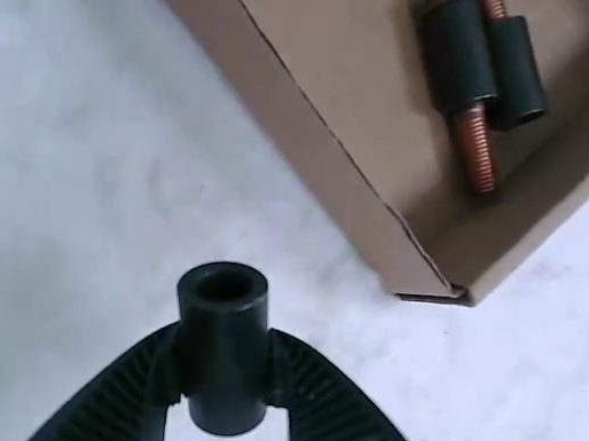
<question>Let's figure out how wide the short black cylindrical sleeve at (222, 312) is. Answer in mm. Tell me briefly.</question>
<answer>Probably around 22 mm.</answer>
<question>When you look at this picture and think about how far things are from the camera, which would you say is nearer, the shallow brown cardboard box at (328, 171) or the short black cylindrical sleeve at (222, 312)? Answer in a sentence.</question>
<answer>It looks like the short black cylindrical sleeve is nearer.</answer>
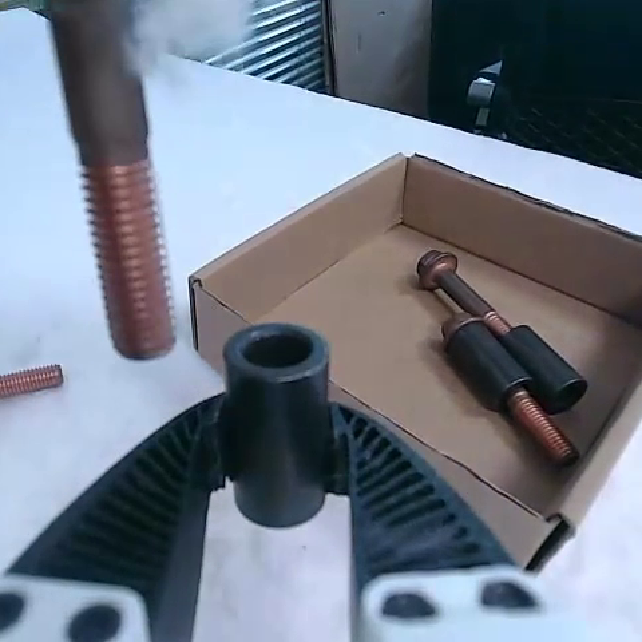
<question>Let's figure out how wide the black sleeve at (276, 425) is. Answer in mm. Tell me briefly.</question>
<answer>Probably around 22 mm.</answer>
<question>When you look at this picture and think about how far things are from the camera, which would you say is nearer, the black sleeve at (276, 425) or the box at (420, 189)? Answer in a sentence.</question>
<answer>It looks like the black sleeve is nearer.</answer>
